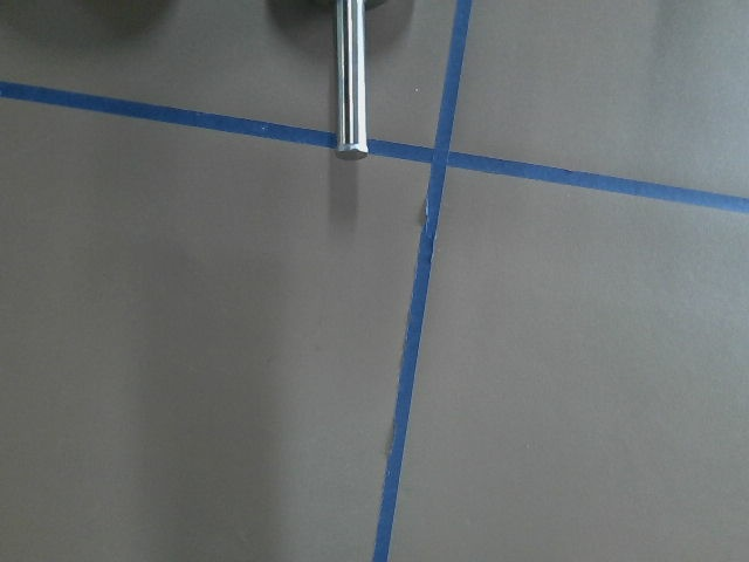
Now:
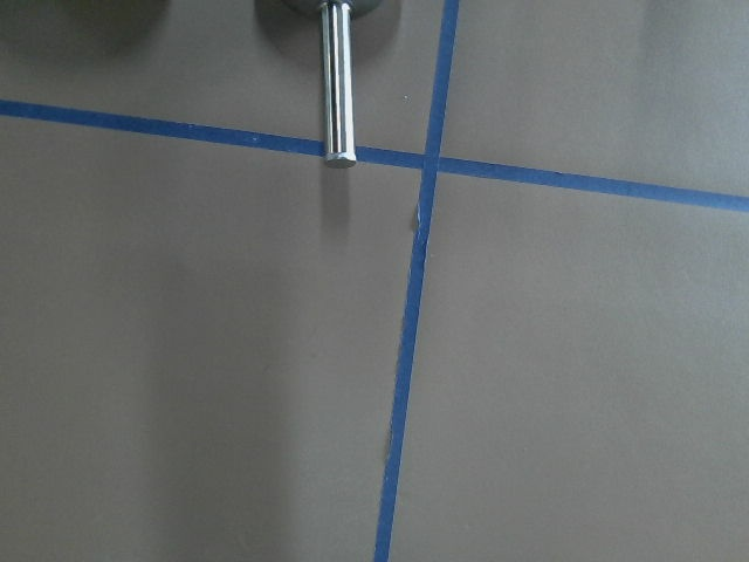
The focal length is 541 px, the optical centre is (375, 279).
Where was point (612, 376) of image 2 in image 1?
[616, 375]
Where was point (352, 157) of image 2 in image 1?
[365, 149]
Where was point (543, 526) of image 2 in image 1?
[544, 523]
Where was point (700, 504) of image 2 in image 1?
[699, 503]
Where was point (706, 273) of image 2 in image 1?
[711, 274]
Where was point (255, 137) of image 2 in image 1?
[264, 126]
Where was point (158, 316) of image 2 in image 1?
[162, 305]
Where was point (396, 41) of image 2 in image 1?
[408, 33]
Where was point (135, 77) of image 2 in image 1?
[143, 62]
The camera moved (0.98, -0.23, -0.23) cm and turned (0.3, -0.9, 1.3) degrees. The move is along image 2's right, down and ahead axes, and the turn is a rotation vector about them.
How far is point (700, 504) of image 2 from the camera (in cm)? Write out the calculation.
Match in image 1: (699, 503)
Lens distortion: small
With the camera's turn undone = (699, 503) rotated by (-0.3, 0.9, -1.3) degrees = (716, 501)
Shift in x = 716 - 700 = 16 px
Pixels from centre = 716 - 375 = 341 px
Depth = (focal length × move right - pixels from centre × move ahead) / shift = (541 × 0.98 - 341 × (-0.23)) / 16 = (530.18 - (-78.43)) / 16 = 608.61 / 16 = 38.0 cm
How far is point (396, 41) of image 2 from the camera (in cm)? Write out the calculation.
Match in image 1: (408, 33)
Lens distortion: small
With the camera's turn undone = (408, 33) rotated by (-0.3, 0.9, -1.3) degrees = (411, 35)
Shift in x = 411 - 396 = 15 px
Pixels from centre = 411 - 375 = 36 px
Depth = (focal length × move right - pixels from centre × move ahead) / shift = (541 × 0.98 - 36 × (-0.23)) / 15 = (530.18 - (-8.28)) / 15 = 538.46 / 15 = 35.9 cm
